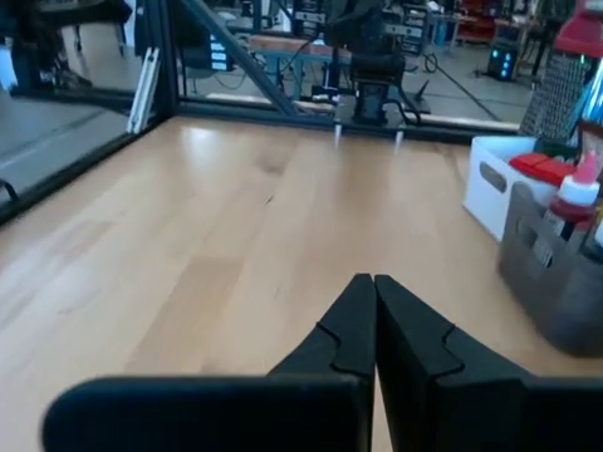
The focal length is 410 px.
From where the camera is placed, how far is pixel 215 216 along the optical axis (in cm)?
44.1

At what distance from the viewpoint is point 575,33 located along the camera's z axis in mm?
528

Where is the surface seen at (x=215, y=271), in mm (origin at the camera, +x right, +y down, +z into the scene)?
(-73, 39, 359)

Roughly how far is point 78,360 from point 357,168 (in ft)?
1.357

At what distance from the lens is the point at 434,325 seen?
0.239ft

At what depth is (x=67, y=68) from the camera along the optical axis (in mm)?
795

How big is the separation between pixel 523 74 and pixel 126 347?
5.362m

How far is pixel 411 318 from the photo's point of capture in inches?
3.04

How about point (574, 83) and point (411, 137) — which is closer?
point (574, 83)

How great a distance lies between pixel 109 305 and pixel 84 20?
0.722m

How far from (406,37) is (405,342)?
1.702ft

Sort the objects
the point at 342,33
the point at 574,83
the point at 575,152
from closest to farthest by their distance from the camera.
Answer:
the point at 575,152 → the point at 342,33 → the point at 574,83

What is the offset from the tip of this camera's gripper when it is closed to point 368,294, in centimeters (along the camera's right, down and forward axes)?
(-0.5, -0.3, -1.8)

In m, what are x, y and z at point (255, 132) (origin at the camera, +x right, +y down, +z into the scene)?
(-0.075, -0.157, 0.691)

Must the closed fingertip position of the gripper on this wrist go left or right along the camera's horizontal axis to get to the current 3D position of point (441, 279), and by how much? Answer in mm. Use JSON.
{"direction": "right", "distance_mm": 108}

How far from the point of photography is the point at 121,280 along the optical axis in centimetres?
34.3

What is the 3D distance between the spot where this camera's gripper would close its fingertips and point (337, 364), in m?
0.049

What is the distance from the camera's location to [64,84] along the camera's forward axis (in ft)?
2.586

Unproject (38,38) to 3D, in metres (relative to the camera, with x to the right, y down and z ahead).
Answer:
(-0.447, -0.321, 0.732)

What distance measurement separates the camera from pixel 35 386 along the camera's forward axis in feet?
0.841

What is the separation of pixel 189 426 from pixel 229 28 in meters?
0.752

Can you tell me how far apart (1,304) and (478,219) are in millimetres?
451

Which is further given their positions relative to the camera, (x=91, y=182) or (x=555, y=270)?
(x=91, y=182)

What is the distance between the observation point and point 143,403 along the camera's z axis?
0.035 meters

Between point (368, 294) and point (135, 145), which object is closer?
point (368, 294)

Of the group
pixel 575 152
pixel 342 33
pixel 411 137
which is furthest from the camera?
pixel 411 137

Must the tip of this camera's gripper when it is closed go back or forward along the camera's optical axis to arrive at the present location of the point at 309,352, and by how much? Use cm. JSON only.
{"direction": "back", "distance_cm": 4.3}
